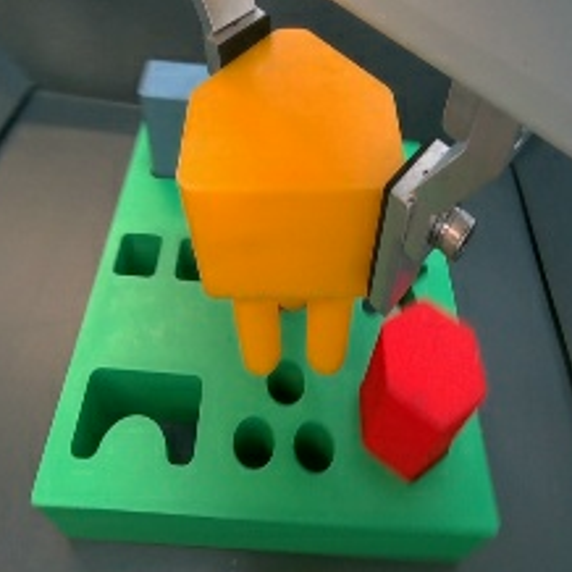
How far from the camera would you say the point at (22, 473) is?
24.8 cm
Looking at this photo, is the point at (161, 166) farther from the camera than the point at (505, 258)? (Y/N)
N
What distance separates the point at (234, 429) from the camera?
21.8 cm
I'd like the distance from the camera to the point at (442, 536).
20.6 cm
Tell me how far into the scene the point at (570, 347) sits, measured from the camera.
30.7 cm
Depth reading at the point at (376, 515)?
20.2 cm
